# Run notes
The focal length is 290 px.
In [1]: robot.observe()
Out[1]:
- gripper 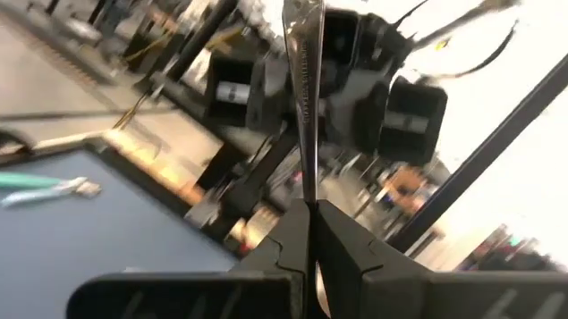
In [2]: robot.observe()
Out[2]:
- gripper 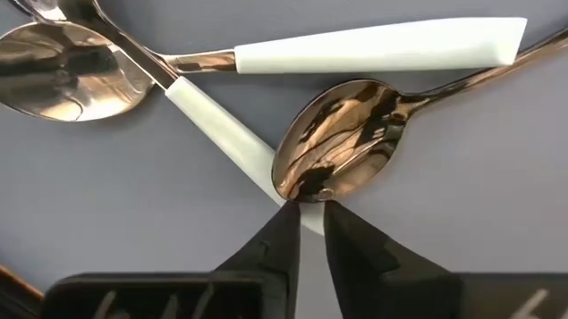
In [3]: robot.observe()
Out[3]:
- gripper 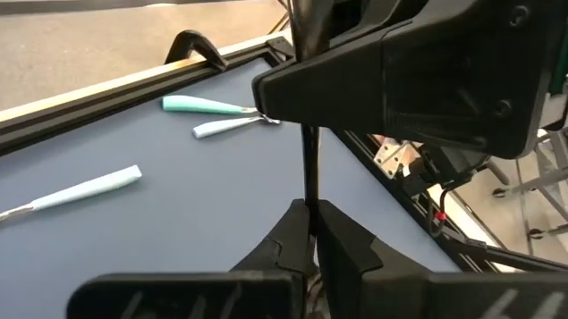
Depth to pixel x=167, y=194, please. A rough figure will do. Around 1 foot.
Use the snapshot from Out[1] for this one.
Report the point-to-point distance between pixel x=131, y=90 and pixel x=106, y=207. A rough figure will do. I'd say 12 feet.
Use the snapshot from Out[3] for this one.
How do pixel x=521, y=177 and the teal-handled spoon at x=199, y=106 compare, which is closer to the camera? The teal-handled spoon at x=199, y=106 is nearer.
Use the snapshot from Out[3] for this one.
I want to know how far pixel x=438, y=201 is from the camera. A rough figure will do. The depth is 2 feet.
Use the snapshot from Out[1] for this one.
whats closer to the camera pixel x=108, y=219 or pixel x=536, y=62 The nearer one is pixel x=108, y=219.
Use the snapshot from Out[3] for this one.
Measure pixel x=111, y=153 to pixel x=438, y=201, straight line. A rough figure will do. Roughly 2 feet in a straight line.
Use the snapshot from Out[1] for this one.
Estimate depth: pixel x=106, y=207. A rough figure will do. Pixel x=106, y=207 sits about 2 feet away.
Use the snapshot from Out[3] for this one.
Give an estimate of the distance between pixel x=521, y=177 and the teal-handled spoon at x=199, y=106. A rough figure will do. It's about 14 feet.
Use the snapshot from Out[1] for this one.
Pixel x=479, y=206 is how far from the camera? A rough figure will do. That's 12 feet.
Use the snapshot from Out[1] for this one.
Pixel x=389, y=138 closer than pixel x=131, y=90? yep
